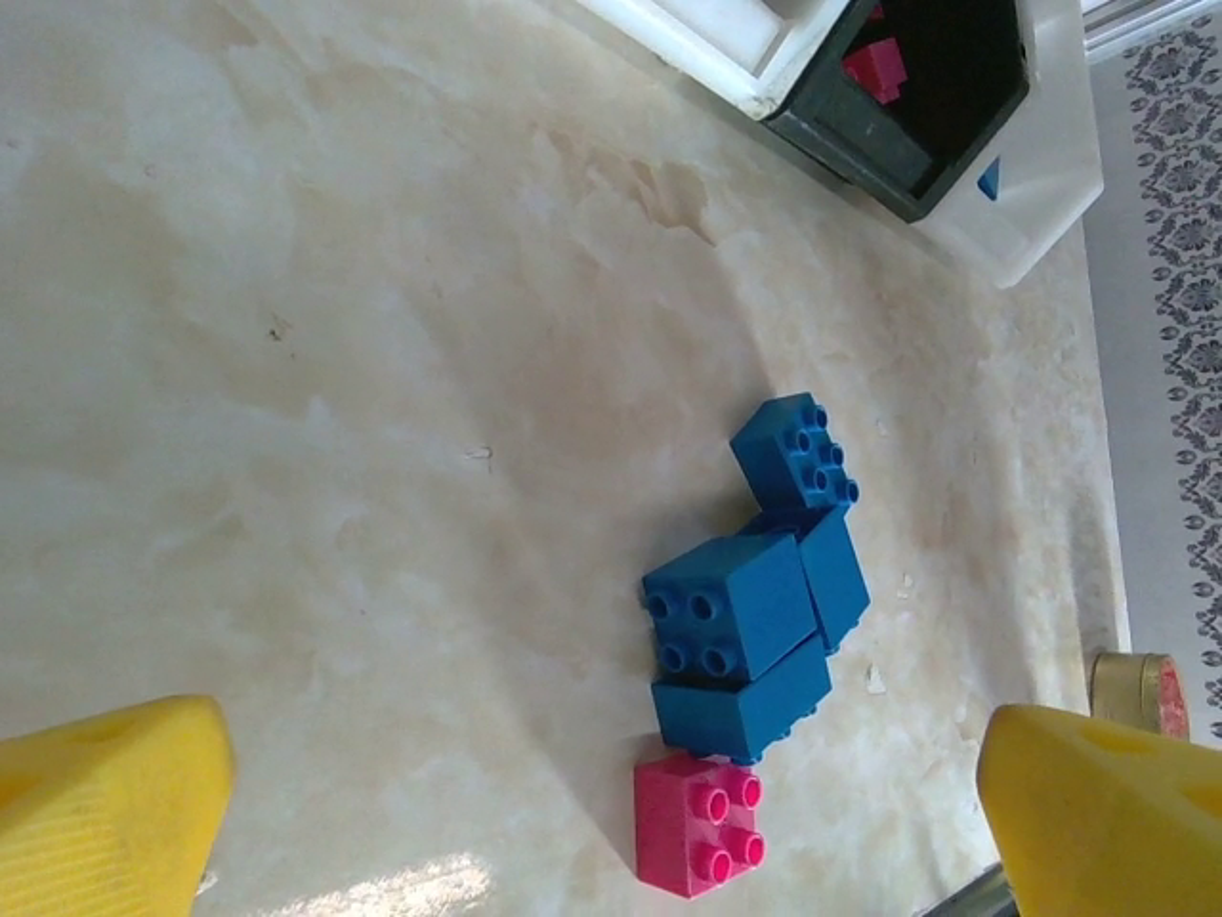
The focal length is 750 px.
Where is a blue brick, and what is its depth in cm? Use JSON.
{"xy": [728, 602], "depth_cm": 20.8}
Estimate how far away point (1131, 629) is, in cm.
68.6
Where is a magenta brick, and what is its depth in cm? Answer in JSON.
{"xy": [697, 839], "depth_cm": 20.5}
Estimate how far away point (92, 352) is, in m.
0.136
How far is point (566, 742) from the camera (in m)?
0.201
